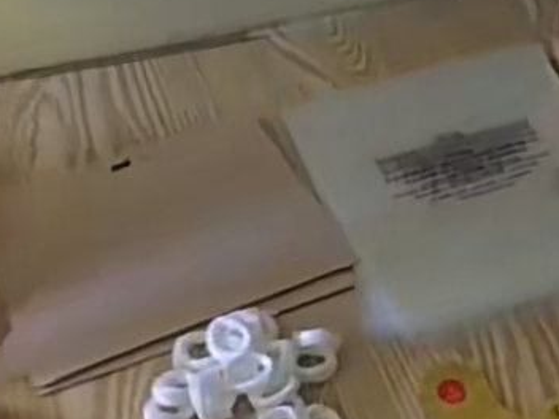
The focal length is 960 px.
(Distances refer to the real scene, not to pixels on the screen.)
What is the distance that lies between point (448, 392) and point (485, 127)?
23.2 centimetres

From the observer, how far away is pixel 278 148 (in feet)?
2.197

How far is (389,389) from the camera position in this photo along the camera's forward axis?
523 millimetres

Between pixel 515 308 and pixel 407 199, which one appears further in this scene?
pixel 407 199

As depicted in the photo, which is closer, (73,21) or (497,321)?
(497,321)

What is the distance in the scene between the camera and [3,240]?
0.690 m

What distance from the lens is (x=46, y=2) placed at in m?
0.763

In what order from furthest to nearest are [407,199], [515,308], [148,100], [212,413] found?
[148,100] > [407,199] > [515,308] > [212,413]

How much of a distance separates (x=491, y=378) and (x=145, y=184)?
11.60 inches

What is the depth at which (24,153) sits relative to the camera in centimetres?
69.1

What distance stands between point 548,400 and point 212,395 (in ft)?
0.591

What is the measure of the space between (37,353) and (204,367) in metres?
0.211

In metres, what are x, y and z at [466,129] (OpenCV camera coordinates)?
(0.132, -0.057, 0.677)

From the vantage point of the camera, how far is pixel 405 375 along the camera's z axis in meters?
0.530

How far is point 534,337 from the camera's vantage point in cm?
54.6

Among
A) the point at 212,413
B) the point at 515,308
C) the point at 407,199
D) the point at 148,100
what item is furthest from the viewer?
the point at 148,100

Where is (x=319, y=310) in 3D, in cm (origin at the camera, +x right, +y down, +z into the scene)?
(2.4, 5.9, 56.6)

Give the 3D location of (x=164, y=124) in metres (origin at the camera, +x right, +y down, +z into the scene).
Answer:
(-0.084, -0.062, 0.705)

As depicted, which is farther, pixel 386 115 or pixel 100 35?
pixel 100 35

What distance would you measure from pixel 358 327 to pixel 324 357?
31mm

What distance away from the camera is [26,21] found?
2.496ft

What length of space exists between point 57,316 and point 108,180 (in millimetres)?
105

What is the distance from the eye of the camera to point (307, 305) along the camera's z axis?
0.570 m
